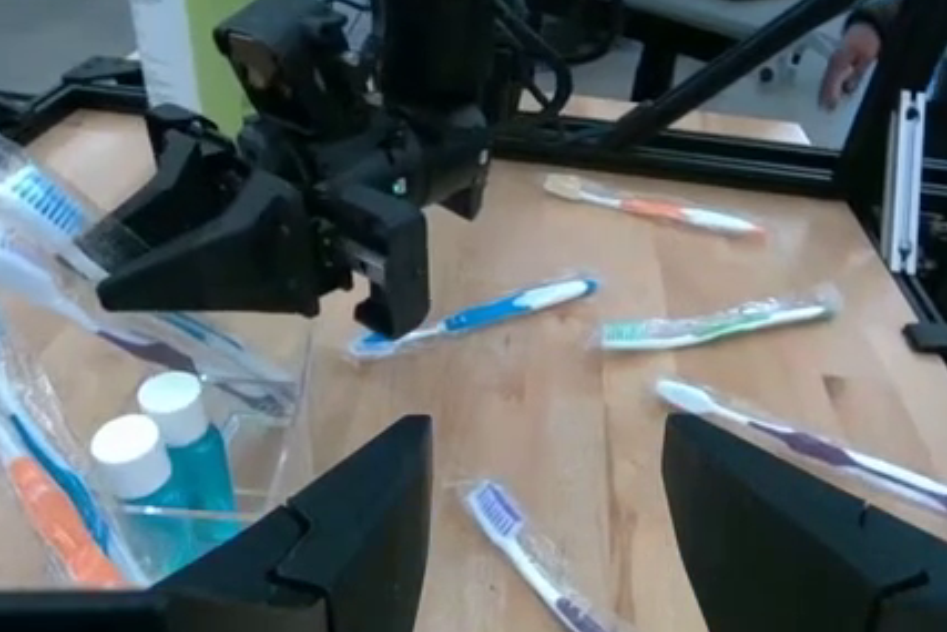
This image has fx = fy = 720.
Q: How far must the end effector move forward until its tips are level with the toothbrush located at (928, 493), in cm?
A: 22.7 cm.
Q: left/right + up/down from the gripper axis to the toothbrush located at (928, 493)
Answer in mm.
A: Right 227 mm; down 163 mm.
